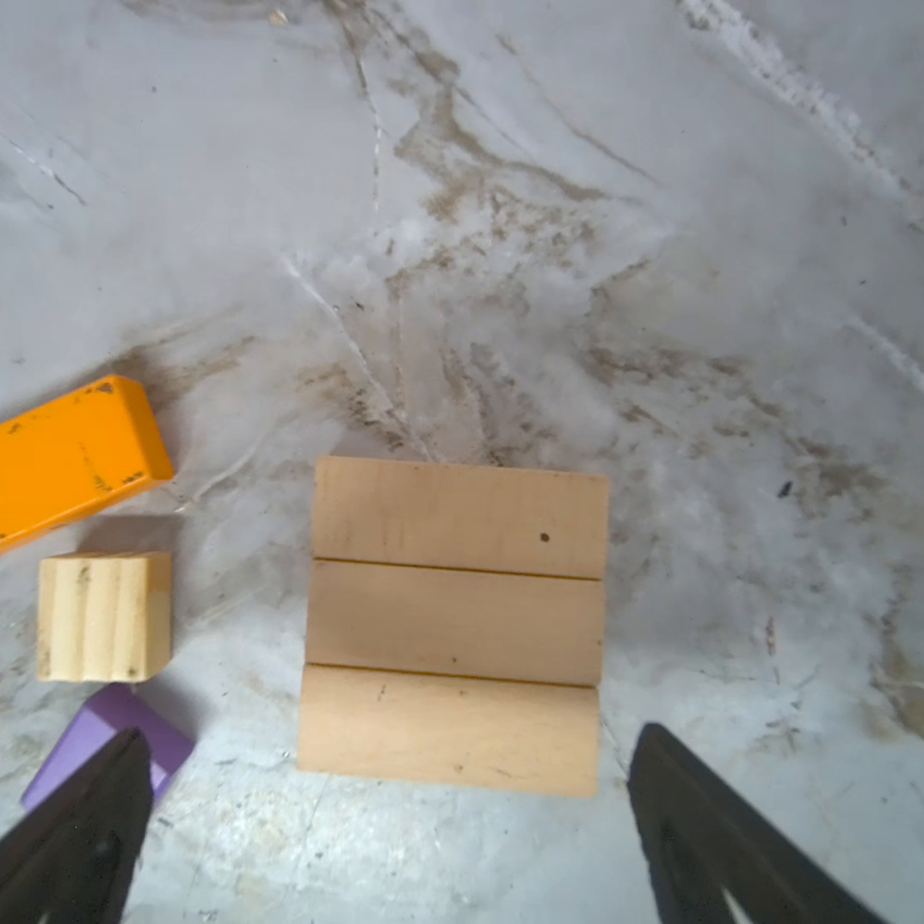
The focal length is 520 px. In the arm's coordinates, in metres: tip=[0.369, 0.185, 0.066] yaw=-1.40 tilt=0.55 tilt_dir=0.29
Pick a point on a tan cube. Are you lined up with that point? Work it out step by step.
Tan cube: at (104, 617)
Going straight down, the gripper lands at: (397, 681)
Error right in the image ≈ -0.077 m
Error up in the image ≈ 0.015 m
Image right, in the arm's axes = (cos(yaw), sin(yaw)) = (cos(-1.40), sin(-1.40)) = (0.170, -0.985)
Image up, in the arm's axes = (-sin(yaw), cos(yaw)) = (0.985, 0.170)
Move = error right × image right + error up × image up = -0.077 × (0.170, -0.985) + 0.015 × (0.985, 0.170) = (0.002, 0.078) m
New position = tip + move = (0.369, 0.185) + (0.002, 0.078) = (0.371, 0.263) m
Distance to move = √(0.002² + 0.078²) = 0.078 m
Lined up (within 0.02 m)? 0.078 ≥ 0.02, so no
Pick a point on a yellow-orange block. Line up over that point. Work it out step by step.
Yellow-orange block: at (48, 468)
Going straight down, the gripper lands at: (397, 681)
Error right in the image ≈ -0.092 m
Error up in the image ≈ 0.051 m
Image right, in the arm's axes = (cos(yaw), sin(yaw)) = (cos(-1.40), sin(-1.40)) = (0.170, -0.985)
Image up, in the arm's axes = (-sin(yaw), cos(yaw)) = (0.985, 0.170)
Move = error right × image right + error up × image up = -0.092 × (0.170, -0.985) + 0.051 × (0.985, 0.170) = (0.035, 0.099) m
New position = tip + move = (0.369, 0.185) + (0.035, 0.099) = (0.404, 0.284) m
Distance to move = √(0.035² + 0.099²) = 0.105 m
Lined up already (within 0.02 m)? 0.105 ≥ 0.02, so no
